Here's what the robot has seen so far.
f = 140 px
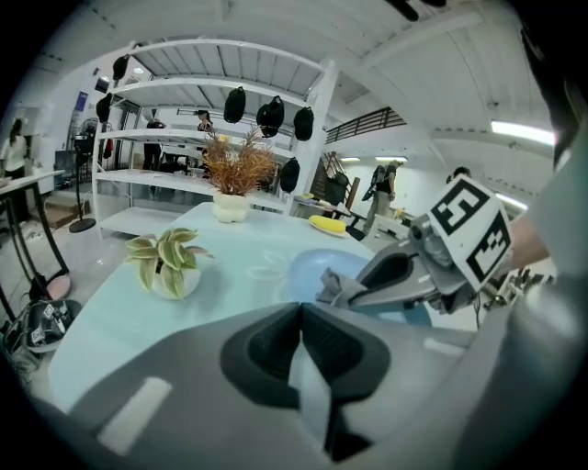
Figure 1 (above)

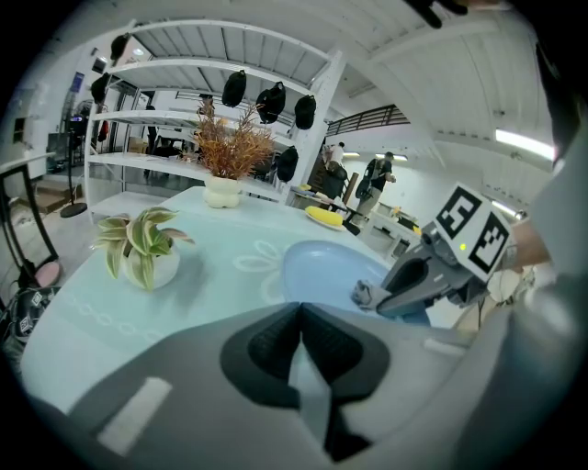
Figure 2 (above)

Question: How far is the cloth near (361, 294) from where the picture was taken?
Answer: 6.5in

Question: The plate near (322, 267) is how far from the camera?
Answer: 9.6in

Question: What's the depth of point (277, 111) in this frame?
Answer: 29.3in

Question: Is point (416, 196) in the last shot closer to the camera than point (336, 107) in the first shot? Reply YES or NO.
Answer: YES

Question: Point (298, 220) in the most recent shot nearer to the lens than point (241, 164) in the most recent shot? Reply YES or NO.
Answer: NO

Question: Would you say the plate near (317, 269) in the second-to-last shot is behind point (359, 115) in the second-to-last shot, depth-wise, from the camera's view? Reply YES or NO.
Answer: NO

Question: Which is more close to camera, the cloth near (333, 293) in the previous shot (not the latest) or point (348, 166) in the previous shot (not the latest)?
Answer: the cloth near (333, 293) in the previous shot (not the latest)

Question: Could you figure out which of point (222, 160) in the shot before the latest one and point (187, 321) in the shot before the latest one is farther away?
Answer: point (222, 160) in the shot before the latest one

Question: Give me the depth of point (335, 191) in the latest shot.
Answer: 70.0in

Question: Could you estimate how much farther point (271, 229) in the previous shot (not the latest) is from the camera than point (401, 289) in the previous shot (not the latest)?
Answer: 11.7in

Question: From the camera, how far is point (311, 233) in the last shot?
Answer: 16.1in

